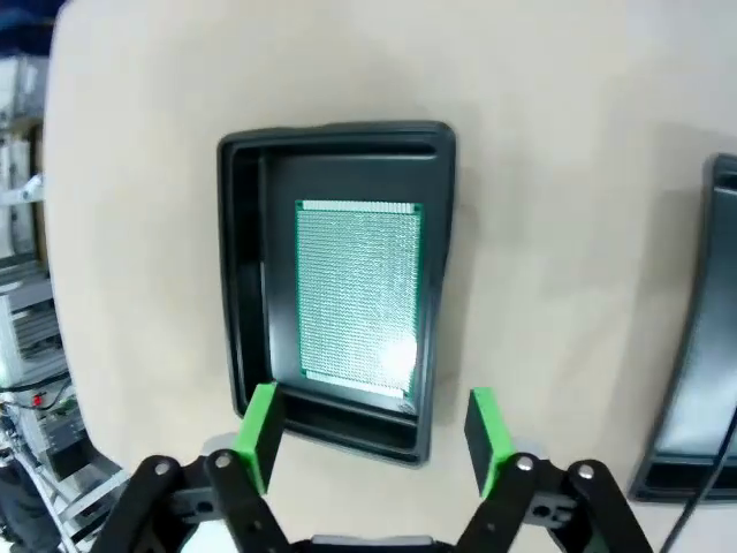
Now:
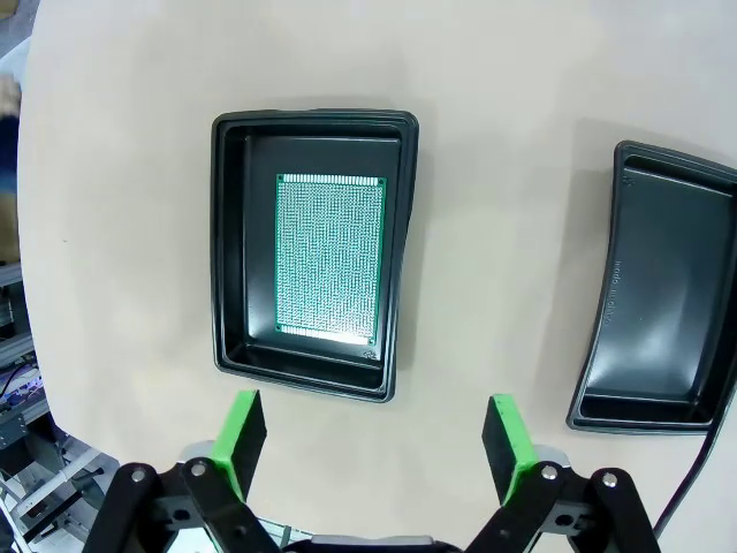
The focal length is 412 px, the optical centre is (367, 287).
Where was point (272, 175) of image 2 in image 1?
[291, 202]
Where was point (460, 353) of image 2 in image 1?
[510, 411]
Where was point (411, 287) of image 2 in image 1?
[454, 333]
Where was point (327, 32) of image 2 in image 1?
[347, 30]
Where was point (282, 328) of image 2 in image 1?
[307, 374]
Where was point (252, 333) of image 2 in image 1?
[275, 377]
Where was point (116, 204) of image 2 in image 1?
[136, 230]
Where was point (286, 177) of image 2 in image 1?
[305, 204]
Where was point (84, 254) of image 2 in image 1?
[108, 280]
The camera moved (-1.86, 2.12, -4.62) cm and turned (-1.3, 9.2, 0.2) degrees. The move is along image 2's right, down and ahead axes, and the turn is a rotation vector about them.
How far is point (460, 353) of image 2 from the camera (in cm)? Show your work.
Same point in image 1: (510, 411)
Lens distortion: too large to triangulate
Depth ≈ 28.7 cm
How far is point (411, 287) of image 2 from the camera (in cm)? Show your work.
Same point in image 1: (454, 333)
Lens distortion: small
Without the rotation = (454, 333) rotated by (1.3, -9.2, -0.2) degrees = (387, 323)
Parallax in y = 323 - 287 = 36 px
Pixels from centre = 323 - 287 = 36 px
Depth = (focal length · move down - pixels from centre · move ahead) / parallax = (412 · 2.12 - 36 · (-4.62)) / 36 = (873.44 - (-166.32)) / 36 = 1039.76 / 36 = 28.9 cm
